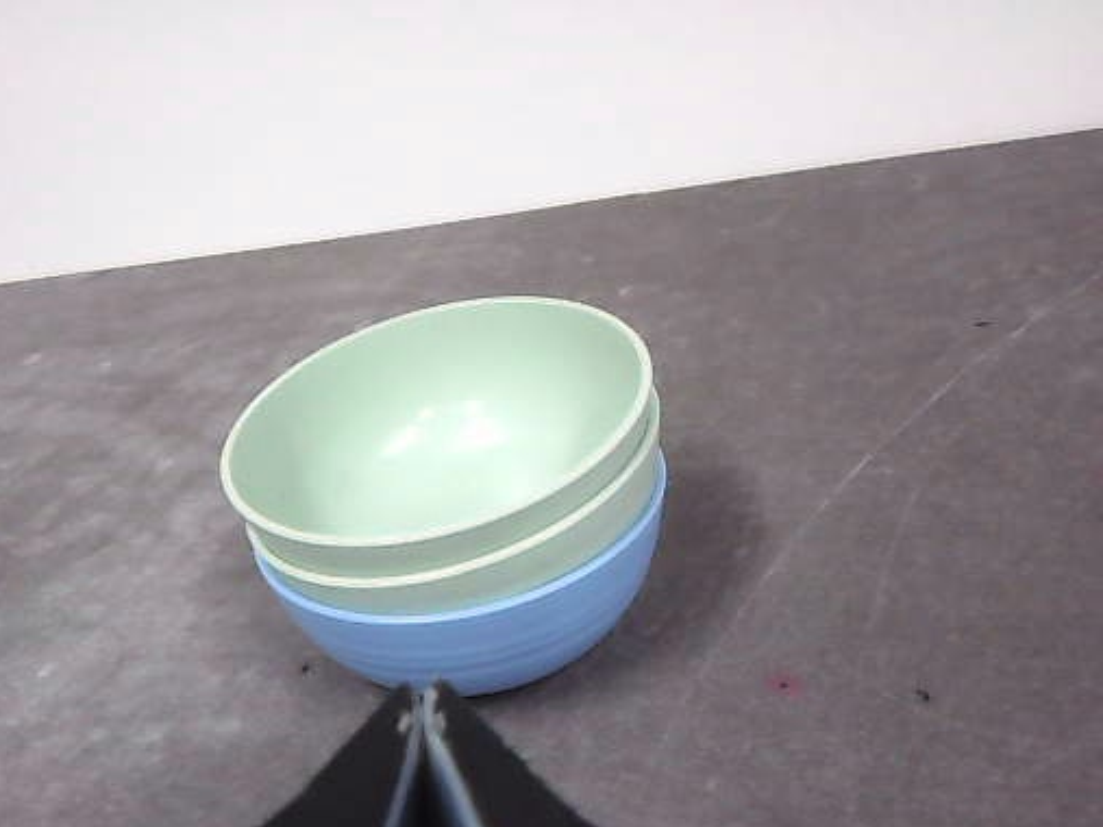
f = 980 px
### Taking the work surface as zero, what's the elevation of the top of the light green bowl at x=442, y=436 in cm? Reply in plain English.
It reaches 9.0 centimetres.

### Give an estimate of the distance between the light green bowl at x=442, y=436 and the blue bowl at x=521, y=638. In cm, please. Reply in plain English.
Around 11.4 centimetres.

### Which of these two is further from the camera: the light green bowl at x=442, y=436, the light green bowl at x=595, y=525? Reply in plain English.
That would be the light green bowl at x=442, y=436.

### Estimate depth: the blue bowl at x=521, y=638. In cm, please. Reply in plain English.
Roughly 27.6 centimetres.

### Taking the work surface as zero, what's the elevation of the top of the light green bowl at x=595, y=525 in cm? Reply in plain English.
Its top is 6.9 centimetres up.

